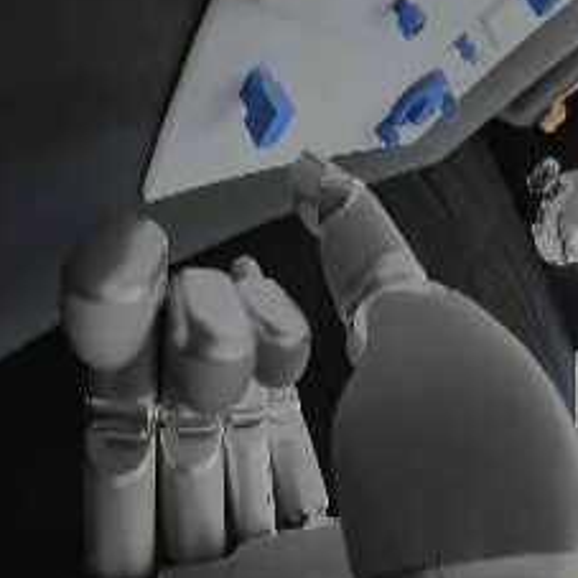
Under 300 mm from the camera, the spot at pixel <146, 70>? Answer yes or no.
yes
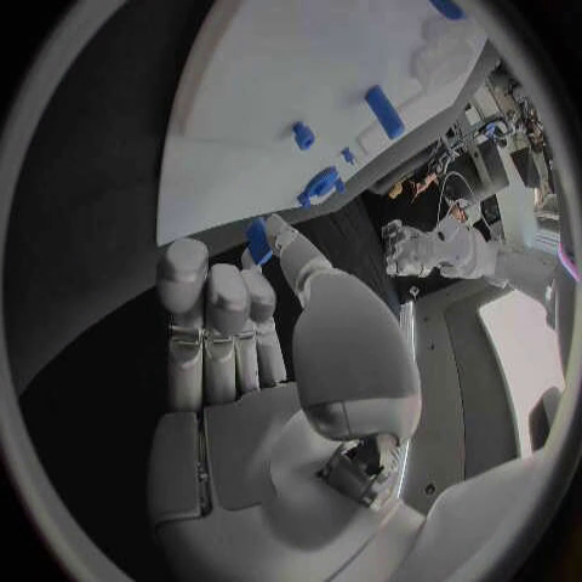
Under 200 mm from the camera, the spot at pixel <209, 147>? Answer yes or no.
yes
